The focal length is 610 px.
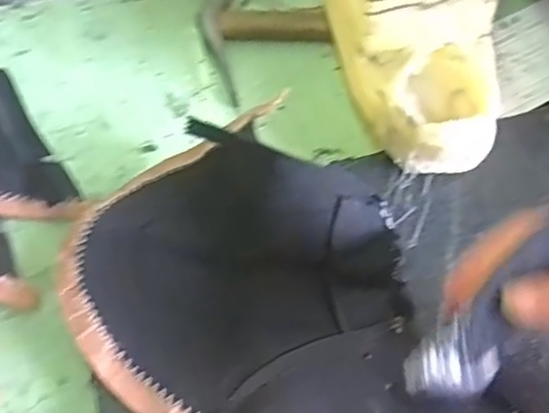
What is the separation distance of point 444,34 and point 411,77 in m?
0.038

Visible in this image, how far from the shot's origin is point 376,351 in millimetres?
371

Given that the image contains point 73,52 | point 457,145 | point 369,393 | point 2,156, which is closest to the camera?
point 369,393

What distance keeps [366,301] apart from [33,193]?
0.254m

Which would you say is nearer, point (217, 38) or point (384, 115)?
point (384, 115)

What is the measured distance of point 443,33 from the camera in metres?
0.421

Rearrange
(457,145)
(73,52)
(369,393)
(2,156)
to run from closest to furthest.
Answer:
1. (369,393)
2. (457,145)
3. (2,156)
4. (73,52)

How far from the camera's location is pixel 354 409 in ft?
1.164

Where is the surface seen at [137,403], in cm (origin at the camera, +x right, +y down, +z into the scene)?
(-7.9, 11.5, 37.2)

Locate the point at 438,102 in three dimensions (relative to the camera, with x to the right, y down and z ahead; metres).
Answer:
(0.122, -0.078, 0.437)

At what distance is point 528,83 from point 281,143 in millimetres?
214

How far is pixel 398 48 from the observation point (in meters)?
0.429

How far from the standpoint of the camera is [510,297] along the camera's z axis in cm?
26.6

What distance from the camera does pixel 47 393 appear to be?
0.411m

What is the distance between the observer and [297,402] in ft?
1.175

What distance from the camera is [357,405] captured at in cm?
35.6

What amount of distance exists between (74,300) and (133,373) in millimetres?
59

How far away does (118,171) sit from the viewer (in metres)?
0.474

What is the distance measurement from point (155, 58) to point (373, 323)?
0.290 meters

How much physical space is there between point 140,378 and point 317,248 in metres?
0.132

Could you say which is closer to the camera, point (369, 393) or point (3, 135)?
point (369, 393)

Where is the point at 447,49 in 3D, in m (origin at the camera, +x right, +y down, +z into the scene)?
(0.117, -0.106, 0.394)

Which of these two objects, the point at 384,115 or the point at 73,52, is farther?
the point at 73,52
